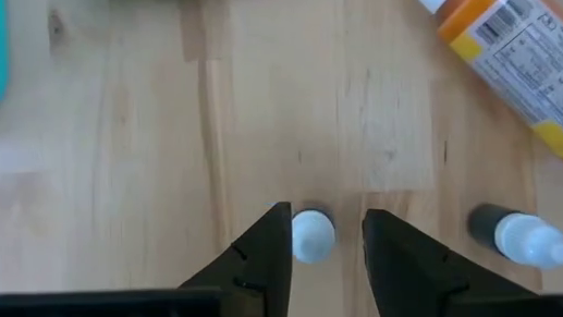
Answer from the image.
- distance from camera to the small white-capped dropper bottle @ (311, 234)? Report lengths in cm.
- The small white-capped dropper bottle @ (311, 234) sits about 13.0 centimetres away.
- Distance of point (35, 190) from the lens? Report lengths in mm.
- Point (35, 190) sits about 171 millimetres away.
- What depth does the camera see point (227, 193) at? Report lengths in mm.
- 162 millimetres, roughly.
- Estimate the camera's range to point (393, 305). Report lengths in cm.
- 8.0 centimetres.
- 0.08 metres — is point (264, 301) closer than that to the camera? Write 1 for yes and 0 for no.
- 1
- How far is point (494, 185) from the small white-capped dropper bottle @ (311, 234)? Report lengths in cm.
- ~8.6 centimetres
